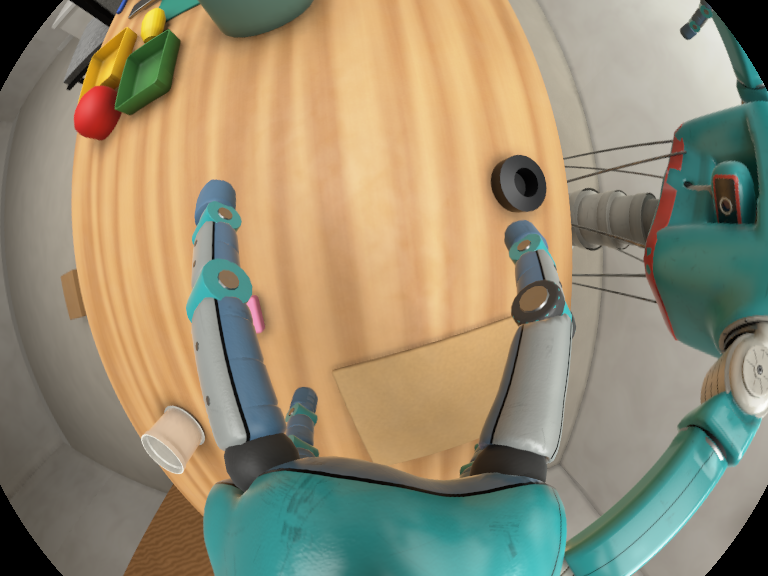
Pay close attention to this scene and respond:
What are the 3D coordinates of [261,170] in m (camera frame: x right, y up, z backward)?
(-0.141, 0.135, -0.256)

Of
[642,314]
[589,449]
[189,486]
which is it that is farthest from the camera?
[589,449]

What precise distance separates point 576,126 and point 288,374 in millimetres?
1682

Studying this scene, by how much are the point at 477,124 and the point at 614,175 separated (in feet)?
4.372

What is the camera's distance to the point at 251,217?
26.6 centimetres

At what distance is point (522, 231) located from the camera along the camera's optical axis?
8.5cm

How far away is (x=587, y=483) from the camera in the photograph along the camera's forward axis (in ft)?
3.610

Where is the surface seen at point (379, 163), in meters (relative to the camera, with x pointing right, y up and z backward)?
(-0.005, 0.138, -0.266)

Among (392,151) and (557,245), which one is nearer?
(392,151)

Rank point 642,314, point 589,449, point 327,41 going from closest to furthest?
1. point 327,41
2. point 642,314
3. point 589,449

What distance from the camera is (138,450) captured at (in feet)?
3.887

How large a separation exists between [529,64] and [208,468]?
0.900 metres

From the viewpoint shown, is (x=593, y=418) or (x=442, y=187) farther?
(x=593, y=418)

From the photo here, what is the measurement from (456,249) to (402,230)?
67mm

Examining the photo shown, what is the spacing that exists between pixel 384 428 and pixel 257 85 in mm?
489

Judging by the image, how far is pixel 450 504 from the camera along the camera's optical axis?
0.027m

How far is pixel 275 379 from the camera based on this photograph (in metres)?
0.310

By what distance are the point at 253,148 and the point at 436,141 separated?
0.215 m

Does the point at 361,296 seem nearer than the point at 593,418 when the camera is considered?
Yes

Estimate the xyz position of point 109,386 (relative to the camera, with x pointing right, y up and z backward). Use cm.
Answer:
(-204.8, -73.5, -105.0)

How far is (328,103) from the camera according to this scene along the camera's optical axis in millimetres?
245

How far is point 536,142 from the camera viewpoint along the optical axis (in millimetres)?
271

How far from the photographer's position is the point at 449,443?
1.140 feet
